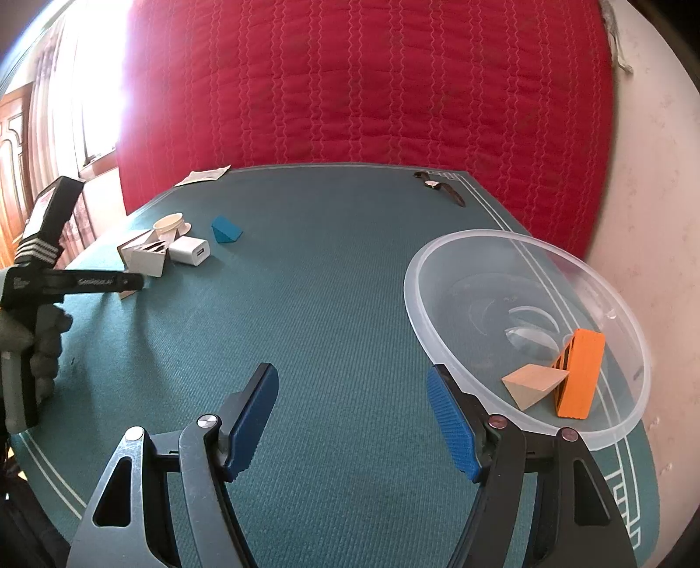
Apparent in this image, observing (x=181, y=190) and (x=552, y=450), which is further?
(x=181, y=190)

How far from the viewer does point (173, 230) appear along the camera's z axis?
30.9 centimetres

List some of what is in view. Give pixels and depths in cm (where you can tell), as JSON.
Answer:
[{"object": "clear bowl", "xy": [459, 262]}, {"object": "wooden wedge", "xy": [531, 385], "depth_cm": 13.1}, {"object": "orange block", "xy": [579, 371]}, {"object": "red quilted cloth", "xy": [350, 88], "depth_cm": 51.4}, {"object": "wristwatch", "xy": [439, 185], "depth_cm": 45.7}]

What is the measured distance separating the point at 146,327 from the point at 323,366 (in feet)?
0.55

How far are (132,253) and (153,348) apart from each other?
14.5 cm

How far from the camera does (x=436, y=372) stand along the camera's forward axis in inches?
4.05

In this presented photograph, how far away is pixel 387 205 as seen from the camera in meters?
0.39

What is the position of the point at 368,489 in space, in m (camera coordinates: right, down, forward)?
(0.009, 0.095, 0.109)

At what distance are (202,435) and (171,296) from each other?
0.22 m

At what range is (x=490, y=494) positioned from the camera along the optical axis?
4.3 centimetres

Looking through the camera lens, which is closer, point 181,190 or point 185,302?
point 185,302

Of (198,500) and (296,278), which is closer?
(198,500)

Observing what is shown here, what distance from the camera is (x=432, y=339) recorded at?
14.0cm

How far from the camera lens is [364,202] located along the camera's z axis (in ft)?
1.29

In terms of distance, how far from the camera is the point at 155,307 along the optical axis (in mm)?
212

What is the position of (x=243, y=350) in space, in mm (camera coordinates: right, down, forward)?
(-75, 37, 179)

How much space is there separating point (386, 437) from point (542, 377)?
0.10 m

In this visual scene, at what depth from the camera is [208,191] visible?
493 millimetres
